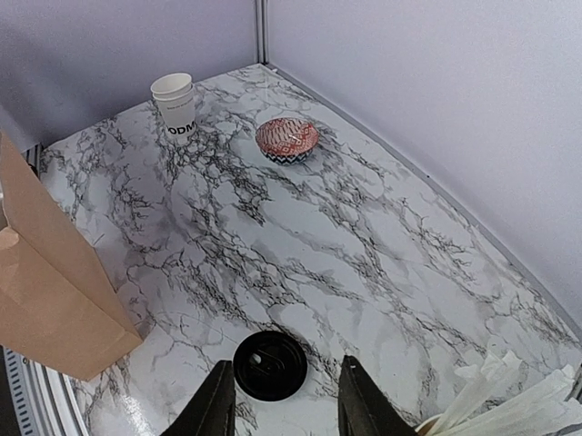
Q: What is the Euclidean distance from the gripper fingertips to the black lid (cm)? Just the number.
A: 30.1
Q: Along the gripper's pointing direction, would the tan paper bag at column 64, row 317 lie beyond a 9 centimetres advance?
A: Yes
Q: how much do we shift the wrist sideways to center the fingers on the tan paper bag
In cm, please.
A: 21.9 to the left
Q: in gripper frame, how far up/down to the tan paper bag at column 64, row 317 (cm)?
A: 11.3 down
